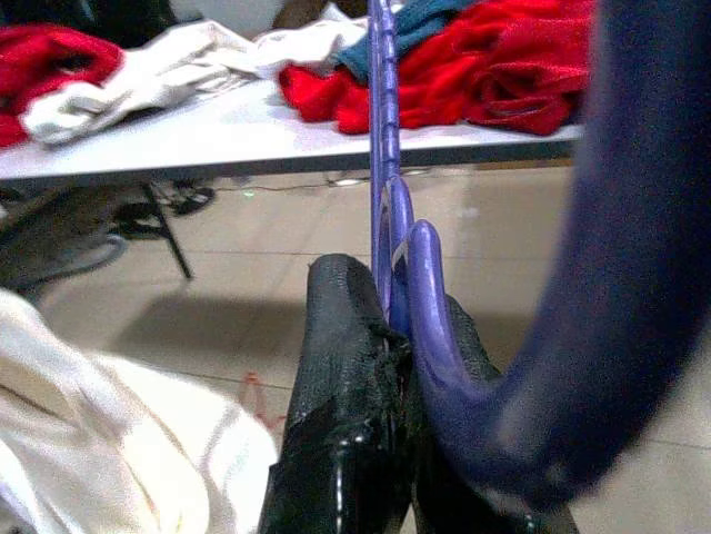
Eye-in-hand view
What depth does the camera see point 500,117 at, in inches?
14.7 inches

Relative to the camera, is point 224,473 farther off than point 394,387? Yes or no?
yes

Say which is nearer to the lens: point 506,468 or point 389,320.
point 506,468

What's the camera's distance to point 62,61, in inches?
26.9 inches

